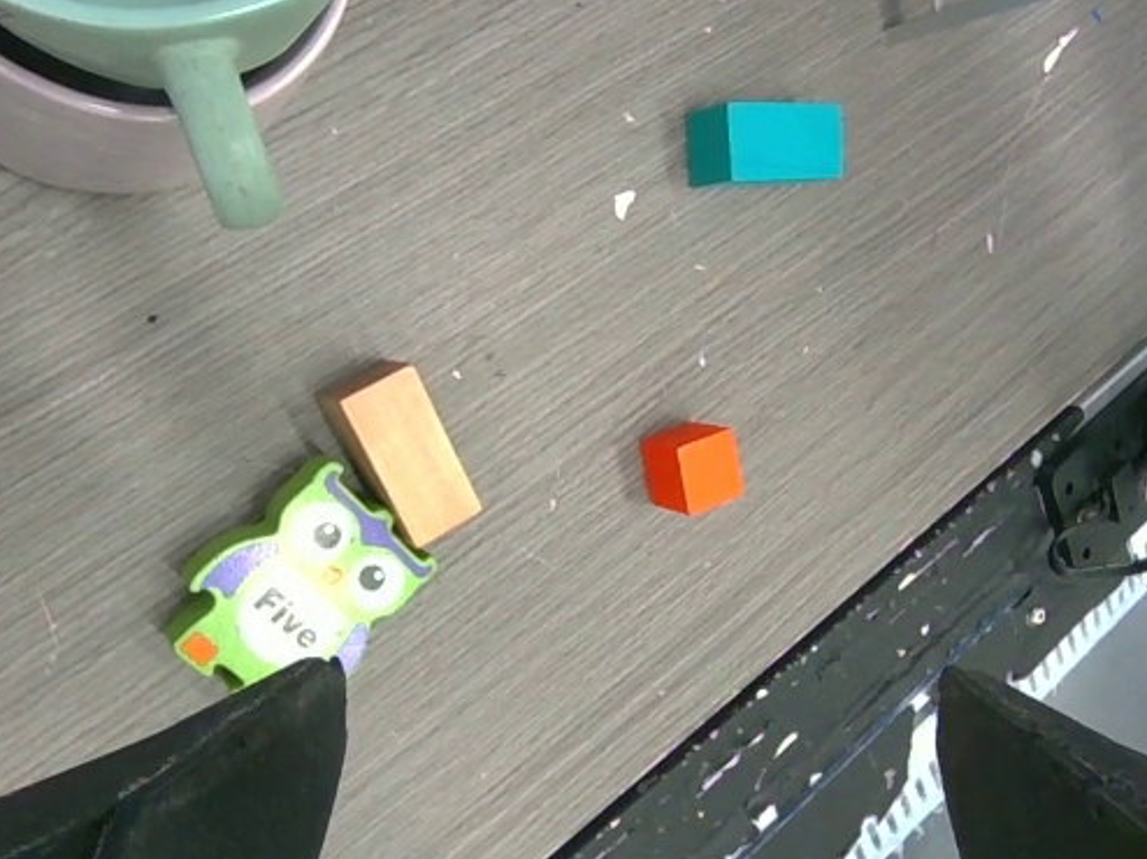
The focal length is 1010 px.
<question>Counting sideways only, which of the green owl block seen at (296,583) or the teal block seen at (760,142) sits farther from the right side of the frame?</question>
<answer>The green owl block.</answer>
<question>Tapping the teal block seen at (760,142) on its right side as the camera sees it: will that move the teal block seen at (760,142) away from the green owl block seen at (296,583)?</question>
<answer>No.</answer>
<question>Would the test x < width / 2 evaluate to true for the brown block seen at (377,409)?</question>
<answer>Yes.</answer>
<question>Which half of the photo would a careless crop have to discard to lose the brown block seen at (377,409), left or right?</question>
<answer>Left.</answer>
